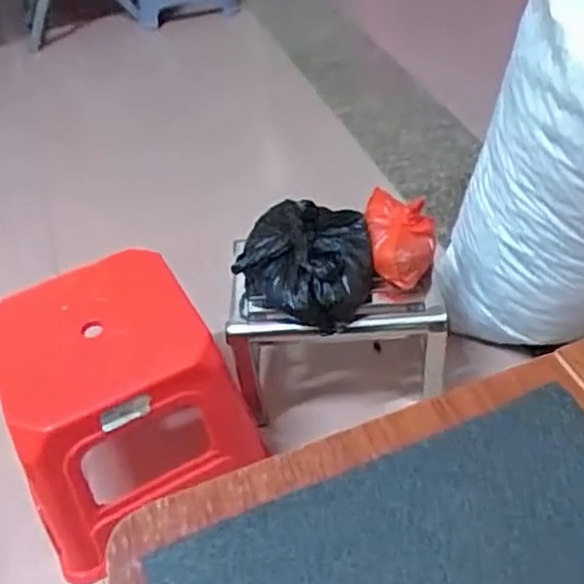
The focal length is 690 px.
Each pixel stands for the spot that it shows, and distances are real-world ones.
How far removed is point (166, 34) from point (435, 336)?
2.069 meters

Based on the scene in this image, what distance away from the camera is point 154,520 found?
1.242ft

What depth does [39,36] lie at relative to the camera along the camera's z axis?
2298 mm

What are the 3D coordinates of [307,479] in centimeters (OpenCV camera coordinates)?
(0.9, 10.4, 38.5)

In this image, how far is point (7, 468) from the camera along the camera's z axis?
103.6cm

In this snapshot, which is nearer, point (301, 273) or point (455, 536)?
point (455, 536)

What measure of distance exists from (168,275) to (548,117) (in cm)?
50.4

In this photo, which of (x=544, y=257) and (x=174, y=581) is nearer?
(x=174, y=581)

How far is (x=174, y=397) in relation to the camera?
818 millimetres

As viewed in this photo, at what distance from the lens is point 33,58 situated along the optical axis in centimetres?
217.7

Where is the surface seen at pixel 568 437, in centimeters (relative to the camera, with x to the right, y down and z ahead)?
(15.4, 8.1, 38.3)

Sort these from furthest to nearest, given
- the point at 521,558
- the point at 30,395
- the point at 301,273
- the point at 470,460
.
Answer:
the point at 301,273 > the point at 30,395 > the point at 470,460 > the point at 521,558

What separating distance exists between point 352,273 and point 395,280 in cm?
7.5

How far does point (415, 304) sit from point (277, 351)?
0.996ft

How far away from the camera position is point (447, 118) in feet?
5.385

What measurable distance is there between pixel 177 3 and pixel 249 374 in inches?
70.49

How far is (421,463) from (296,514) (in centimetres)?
7.2

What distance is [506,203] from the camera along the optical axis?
2.877 feet

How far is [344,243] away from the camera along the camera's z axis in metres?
0.942

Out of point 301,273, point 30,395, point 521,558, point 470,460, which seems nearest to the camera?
point 521,558

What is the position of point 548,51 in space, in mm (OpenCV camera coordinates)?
(270, -253, 709)

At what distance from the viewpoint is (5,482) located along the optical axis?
1028 millimetres

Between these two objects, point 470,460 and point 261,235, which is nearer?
point 470,460
